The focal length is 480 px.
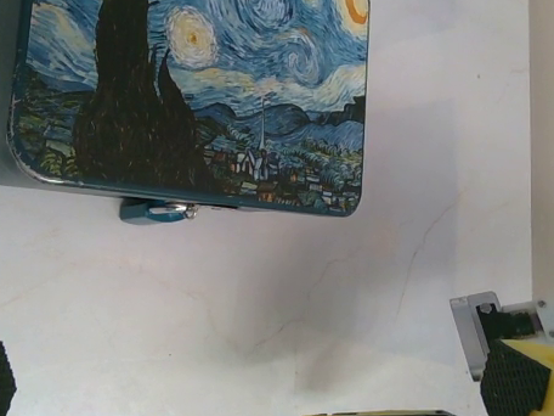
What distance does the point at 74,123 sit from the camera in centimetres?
14.5

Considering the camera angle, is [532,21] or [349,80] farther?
[532,21]

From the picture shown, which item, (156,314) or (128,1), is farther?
(156,314)

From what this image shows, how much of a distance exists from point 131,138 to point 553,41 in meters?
0.695

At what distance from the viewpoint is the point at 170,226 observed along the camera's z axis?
257mm

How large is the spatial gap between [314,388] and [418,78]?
11.29 inches

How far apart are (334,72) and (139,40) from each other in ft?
0.354

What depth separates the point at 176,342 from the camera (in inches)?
10.23

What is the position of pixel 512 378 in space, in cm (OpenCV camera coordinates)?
(4.2, 3.0, 9.0)

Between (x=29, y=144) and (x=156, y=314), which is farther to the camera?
(x=156, y=314)

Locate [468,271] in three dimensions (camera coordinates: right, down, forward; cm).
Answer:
(19.7, 6.6, 51.6)

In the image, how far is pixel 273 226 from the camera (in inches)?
12.31

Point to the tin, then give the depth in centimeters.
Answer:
(198, 55), 17.8 centimeters

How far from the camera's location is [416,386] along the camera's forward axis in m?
0.440

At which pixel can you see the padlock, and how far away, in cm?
(156, 212), 21.8 cm

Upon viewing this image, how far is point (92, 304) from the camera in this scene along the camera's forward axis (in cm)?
22.5

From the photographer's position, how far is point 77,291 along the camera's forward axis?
0.721ft

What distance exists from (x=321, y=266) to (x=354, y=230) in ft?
0.152

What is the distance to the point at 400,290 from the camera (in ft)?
1.381
